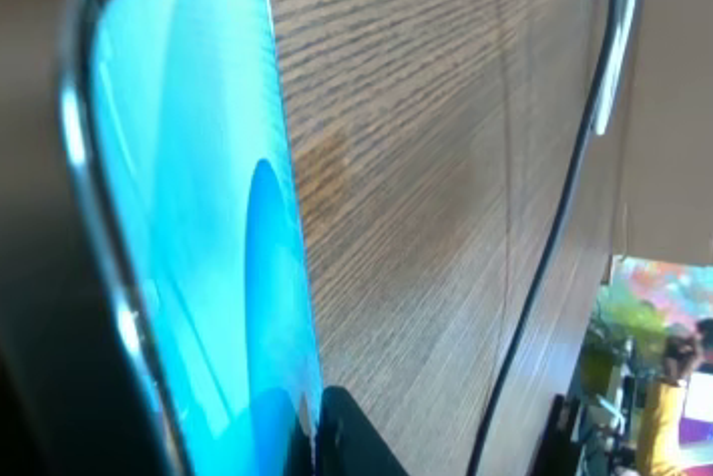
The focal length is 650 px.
1. How far is the phone from where the picture was taken?
About 5.0 centimeters
2. which direction should the robot hand go, and how much, to face the phone straight on
1.1 centimeters left, then 5.5 centimeters up
